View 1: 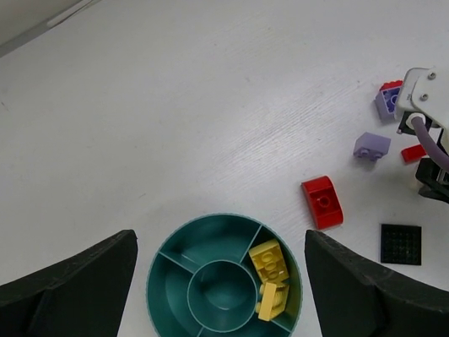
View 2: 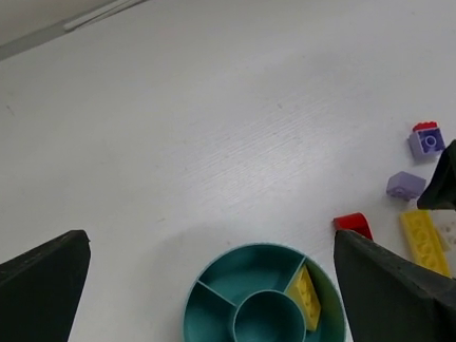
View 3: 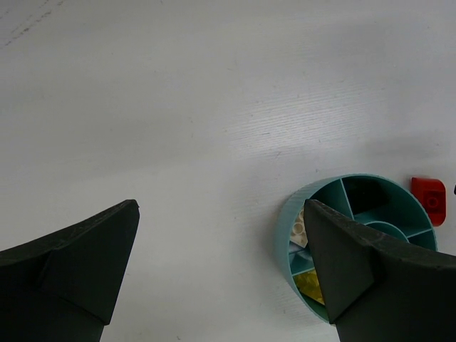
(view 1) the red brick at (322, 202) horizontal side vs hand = right
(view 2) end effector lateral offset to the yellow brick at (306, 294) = right: 8.7 cm
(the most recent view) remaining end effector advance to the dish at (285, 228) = 5.1 cm
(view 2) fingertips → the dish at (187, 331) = 26.6 cm
